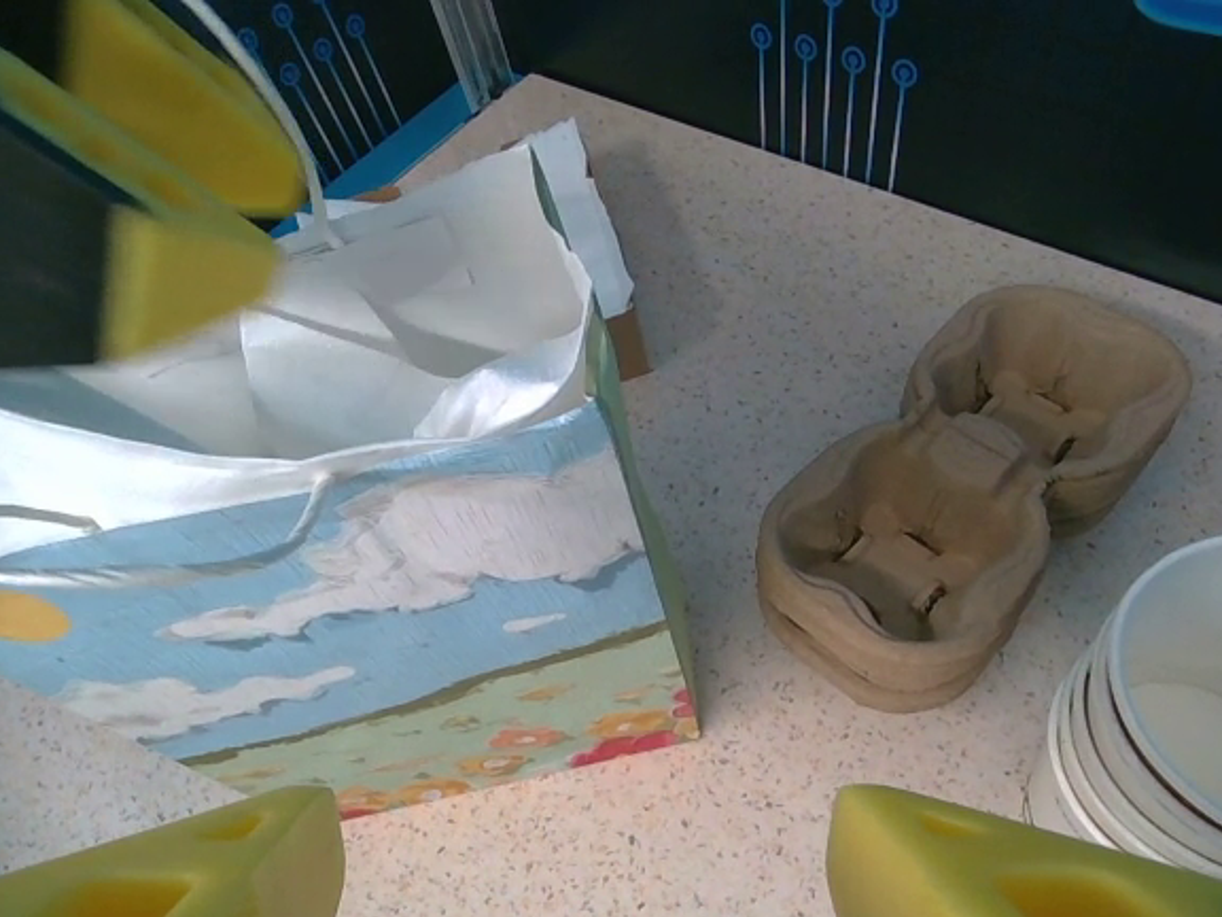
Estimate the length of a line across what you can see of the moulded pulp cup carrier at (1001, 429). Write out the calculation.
True size ≈ 22.3 cm
Edge pixels: (814, 665), (1102, 303)
Apparent size = sqrt((1102 - 814)^2 + (665 - 303)^2) = 463 px
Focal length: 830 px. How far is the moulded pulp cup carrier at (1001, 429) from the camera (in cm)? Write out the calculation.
Distance from the camera = focal length * true size / apparent size = 830 * 22.3 / 463 = 40.0 cm
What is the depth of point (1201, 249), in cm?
46.3
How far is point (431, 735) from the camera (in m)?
0.351
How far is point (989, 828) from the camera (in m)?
0.077
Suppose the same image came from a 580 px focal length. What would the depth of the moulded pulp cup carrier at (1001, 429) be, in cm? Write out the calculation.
Distance from the camera = focal length * true size / apparent size = 580 * 22.3 / 463 = 27.9 cm
